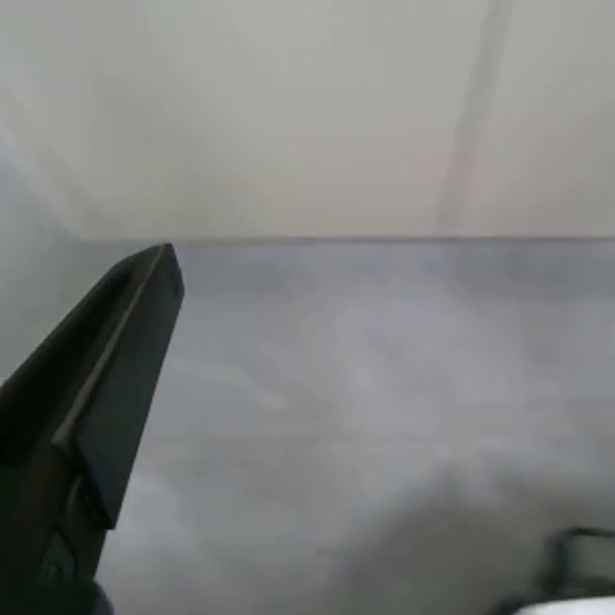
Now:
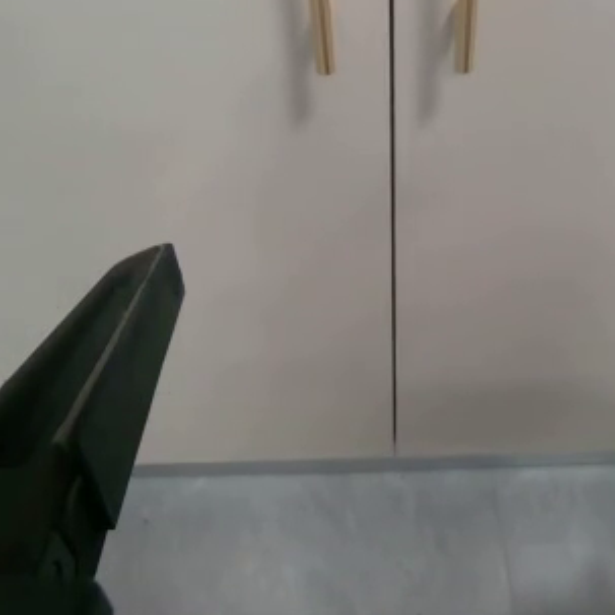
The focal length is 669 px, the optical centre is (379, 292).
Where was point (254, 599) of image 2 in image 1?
[317, 346]
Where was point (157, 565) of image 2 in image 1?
[232, 318]
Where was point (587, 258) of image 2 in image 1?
out of view
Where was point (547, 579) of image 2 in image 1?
[557, 333]
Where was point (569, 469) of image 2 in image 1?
[585, 242]
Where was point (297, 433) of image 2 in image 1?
[361, 219]
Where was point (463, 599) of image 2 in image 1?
[489, 347]
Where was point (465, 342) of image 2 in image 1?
[529, 154]
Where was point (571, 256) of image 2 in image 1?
out of view
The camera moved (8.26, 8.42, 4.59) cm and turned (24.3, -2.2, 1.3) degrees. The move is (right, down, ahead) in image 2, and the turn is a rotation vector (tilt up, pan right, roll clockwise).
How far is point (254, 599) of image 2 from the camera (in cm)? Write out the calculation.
Match in image 1: (317, 346)
Lens distortion: small
Without the rotation = (317, 346) rotated by (-24.3, 2.2, -1.3) degrees = (341, 662)
Shift in x = 341 - 254 = 87 px
Pixels from centre = 341 - 379 = -38 px
Depth = (focal length * move right - pixels from centre * move ahead) / shift = (669 * 8.26 - (-38) * 4.59) / 87 = (5525.94 - (-174.42)) / 87 = 5700.36 / 87 = 65.5 cm
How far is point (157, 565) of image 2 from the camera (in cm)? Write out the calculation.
Match in image 1: (232, 318)
Lens distortion: small
Without the rotation = (232, 318) rotated by (-24.3, 2.2, -1.3) degrees = (248, 628)
Shift in x = 248 - 157 = 91 px
Pixels from centre = 248 - 379 = -131 px
Depth = (focal length * move right - pixels from centre * move ahead) / shift = (669 * 8.26 - (-131) * 4.59) / 91 = (5525.94 - (-601.29)) / 91 = 6127.23 / 91 = 67.3 cm
